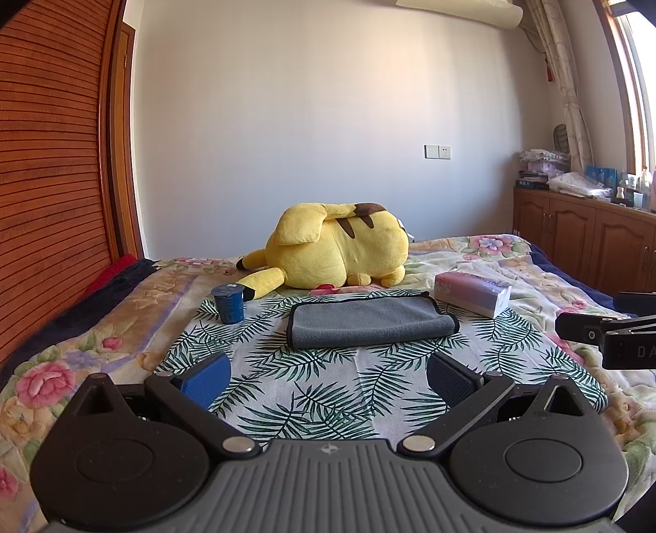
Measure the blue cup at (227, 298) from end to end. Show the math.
Physical size ≈ 8.0 cm
Edges: (227, 284), (227, 324)
Size in the image = 324 - 284 = 40 px
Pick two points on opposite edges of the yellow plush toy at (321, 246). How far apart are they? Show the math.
Physical size ≈ 21.6 cm
Edges: (318, 203), (325, 284)
Size in the image = sqrt((325 - 318)^2 + (284 - 203)^2) = 81 px
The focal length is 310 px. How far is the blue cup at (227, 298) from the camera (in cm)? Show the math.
Distance = focal length * physical size / size in the image = 310 * 8.0 / 40 = 62.0 cm
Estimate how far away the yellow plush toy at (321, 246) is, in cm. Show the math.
Distance = focal length * physical size / size in the image = 310 * 21.6 / 81 = 82.7 cm
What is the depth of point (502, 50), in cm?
140.0
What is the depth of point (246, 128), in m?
1.580
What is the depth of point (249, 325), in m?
0.580
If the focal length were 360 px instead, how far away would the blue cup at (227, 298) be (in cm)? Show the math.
Distance = focal length * physical size / size in the image = 360 * 8.0 / 40 = 72.0 cm
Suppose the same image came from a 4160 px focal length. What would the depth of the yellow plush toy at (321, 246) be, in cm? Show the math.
Distance = focal length * physical size / size in the image = 4160 * 21.6 / 81 = 1109.3 cm
